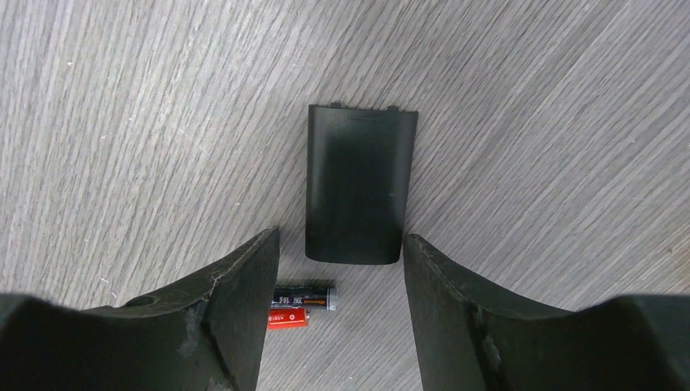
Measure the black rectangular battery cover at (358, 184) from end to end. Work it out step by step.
Actual span ≈ 6.1 cm
Endpoints: (354, 263), (363, 110)
Span in the image = √((363 − 354)² + (263 − 110)²) = 153 px
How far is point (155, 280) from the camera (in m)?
0.162
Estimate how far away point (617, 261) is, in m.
0.157
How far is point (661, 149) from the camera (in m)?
0.134
